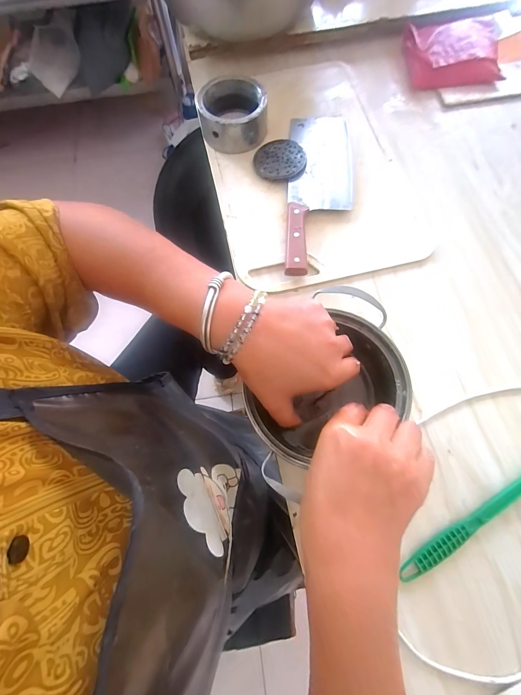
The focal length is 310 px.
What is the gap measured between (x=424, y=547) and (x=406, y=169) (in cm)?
50.3

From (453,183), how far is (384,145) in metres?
0.120

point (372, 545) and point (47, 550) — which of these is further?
point (372, 545)

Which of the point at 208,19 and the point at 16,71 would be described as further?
the point at 16,71

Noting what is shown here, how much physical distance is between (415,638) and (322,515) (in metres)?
0.226

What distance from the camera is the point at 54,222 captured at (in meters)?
0.265

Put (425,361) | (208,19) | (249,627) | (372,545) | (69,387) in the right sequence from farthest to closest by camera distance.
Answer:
(249,627)
(208,19)
(425,361)
(69,387)
(372,545)

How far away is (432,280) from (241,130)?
354 mm

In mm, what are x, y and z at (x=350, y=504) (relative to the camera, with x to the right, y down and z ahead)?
(58, 102, 201)

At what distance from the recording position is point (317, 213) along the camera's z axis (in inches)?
17.48

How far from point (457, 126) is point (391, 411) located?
518mm

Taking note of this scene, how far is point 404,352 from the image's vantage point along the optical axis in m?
0.398

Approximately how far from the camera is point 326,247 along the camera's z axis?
0.429 meters

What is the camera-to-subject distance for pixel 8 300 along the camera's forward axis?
23.0 centimetres

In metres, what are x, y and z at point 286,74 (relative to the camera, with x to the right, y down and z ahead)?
(0.046, -0.478, 0.541)

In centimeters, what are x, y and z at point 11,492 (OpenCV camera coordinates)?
(-14.0, 8.2, 17.5)

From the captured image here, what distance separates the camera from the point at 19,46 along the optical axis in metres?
1.093

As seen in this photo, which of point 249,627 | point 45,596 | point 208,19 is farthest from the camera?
point 249,627

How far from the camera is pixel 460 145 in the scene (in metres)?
0.478

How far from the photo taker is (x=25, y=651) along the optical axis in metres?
0.140

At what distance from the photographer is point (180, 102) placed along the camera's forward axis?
127.1 cm

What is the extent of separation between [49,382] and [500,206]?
59.1 cm

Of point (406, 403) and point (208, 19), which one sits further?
point (208, 19)
